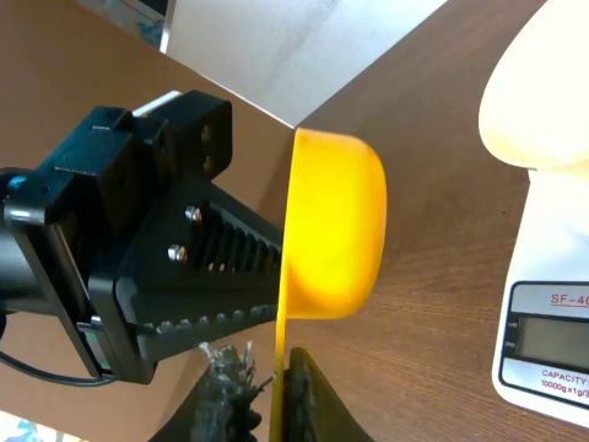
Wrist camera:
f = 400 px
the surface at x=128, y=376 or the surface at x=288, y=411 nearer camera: The surface at x=288, y=411
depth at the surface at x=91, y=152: 12.4 centimeters
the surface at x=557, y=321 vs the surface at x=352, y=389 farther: The surface at x=352, y=389
